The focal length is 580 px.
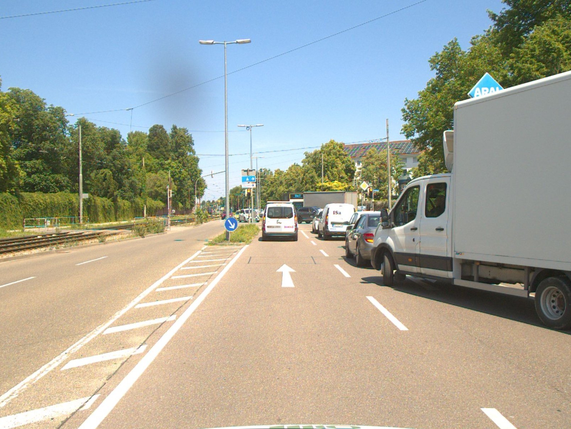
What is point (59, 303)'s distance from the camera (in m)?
9.46

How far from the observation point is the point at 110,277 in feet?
43.0

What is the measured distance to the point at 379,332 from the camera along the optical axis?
23.7 feet

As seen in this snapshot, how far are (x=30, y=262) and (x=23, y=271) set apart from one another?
326 cm

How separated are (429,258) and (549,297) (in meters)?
2.73

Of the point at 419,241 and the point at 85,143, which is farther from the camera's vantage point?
the point at 85,143

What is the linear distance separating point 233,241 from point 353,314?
17.0 meters

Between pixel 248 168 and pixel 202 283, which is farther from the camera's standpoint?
pixel 248 168

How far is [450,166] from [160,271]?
7.45 meters

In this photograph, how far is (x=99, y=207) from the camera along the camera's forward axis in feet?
238

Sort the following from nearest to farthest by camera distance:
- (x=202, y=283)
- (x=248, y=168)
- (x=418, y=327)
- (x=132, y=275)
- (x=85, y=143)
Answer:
1. (x=418, y=327)
2. (x=202, y=283)
3. (x=132, y=275)
4. (x=248, y=168)
5. (x=85, y=143)

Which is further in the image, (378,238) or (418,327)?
(378,238)

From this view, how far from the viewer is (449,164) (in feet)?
34.9

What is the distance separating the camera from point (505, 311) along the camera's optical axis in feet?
29.8

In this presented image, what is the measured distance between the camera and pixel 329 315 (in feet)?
27.6

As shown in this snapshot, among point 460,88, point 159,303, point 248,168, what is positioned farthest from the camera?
point 460,88

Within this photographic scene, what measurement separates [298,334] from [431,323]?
2060 mm

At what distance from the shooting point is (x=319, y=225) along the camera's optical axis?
104 ft

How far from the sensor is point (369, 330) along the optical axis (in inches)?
290

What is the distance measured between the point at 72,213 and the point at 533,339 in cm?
6105

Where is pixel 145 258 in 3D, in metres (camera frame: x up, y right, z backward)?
(-1.35, -4.52, -18.54)

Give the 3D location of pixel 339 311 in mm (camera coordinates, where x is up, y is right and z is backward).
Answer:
(-1403, 830, -8787)

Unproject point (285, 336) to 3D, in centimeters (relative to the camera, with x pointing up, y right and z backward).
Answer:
(-140, 0, -697)
